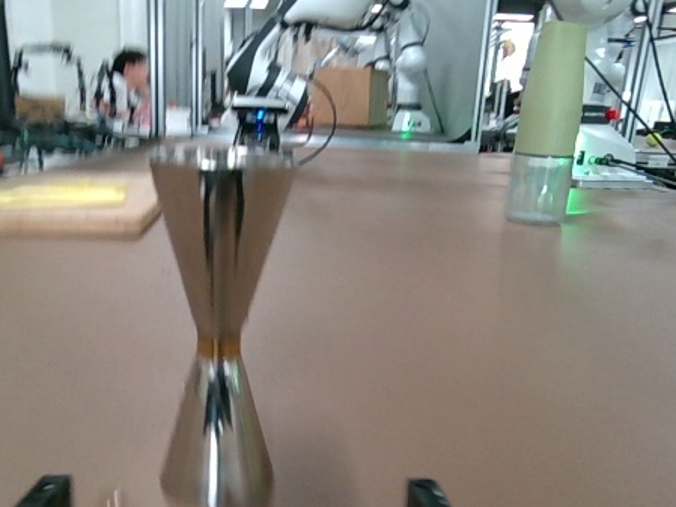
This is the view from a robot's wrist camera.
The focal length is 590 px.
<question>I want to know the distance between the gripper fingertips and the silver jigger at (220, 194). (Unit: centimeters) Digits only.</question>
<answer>8.3</answer>
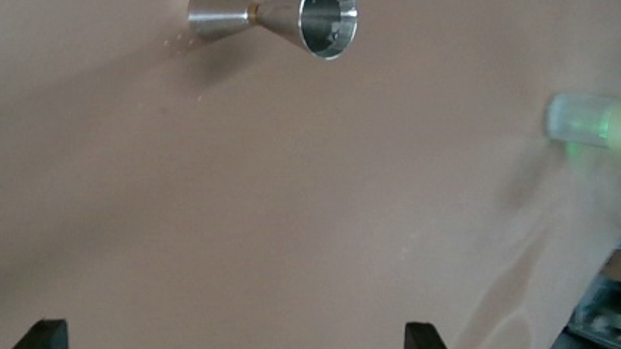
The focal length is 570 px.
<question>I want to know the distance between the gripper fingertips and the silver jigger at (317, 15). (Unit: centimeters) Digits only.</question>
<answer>22.7</answer>
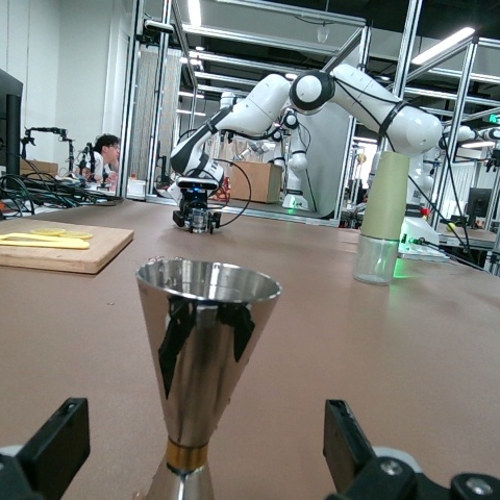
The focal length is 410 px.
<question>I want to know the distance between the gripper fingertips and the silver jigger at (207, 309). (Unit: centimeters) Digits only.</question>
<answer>7.2</answer>
